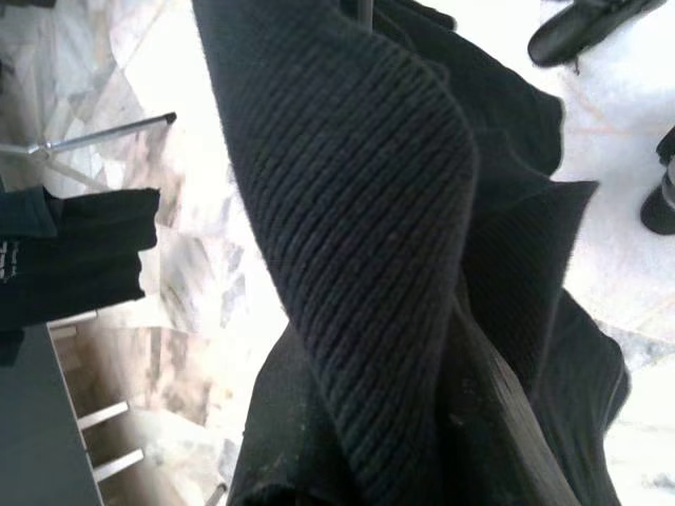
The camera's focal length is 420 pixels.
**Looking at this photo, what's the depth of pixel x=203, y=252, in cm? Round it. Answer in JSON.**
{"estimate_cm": 121}

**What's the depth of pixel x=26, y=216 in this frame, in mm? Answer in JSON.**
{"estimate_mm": 851}

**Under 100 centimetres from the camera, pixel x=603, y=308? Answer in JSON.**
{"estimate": true}

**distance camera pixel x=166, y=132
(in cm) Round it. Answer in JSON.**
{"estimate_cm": 123}

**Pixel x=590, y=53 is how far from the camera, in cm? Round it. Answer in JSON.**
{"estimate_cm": 63}

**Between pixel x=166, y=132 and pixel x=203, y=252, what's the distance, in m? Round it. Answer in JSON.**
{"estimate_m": 0.37}

